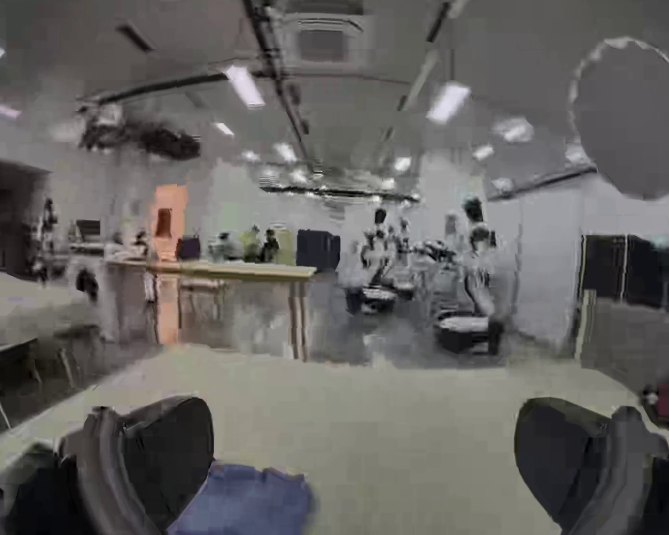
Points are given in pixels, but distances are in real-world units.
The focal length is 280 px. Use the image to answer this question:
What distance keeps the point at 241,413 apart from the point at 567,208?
337.5cm

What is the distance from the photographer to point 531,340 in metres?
2.68

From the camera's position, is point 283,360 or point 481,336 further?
point 481,336

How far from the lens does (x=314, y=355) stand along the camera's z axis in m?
2.45

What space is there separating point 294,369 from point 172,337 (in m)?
2.02

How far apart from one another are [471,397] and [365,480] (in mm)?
552

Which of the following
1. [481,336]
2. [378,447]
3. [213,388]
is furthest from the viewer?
[481,336]

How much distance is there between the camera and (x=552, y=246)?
248.2 centimetres

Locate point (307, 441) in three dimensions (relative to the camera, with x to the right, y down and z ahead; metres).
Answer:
(-0.077, 0.430, 0.596)

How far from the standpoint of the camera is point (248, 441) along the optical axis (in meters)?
0.57

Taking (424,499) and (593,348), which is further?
(593,348)

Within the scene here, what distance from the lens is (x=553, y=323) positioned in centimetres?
235.2

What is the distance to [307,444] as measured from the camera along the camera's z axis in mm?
584

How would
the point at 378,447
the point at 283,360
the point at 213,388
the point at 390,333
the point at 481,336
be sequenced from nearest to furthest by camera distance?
the point at 378,447
the point at 213,388
the point at 283,360
the point at 481,336
the point at 390,333

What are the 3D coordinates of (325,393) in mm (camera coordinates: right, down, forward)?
(-37, 419, 859)

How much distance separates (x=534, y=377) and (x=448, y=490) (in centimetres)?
84.0

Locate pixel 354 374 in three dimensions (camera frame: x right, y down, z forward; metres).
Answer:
(0.072, 0.418, 1.026)

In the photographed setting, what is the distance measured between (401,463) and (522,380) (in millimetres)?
769

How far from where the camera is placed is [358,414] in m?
0.74

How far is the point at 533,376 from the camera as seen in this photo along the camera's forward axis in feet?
3.12

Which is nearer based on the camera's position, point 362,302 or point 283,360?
point 283,360

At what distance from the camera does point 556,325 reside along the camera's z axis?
2.31 meters

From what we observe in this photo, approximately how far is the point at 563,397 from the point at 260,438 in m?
1.07
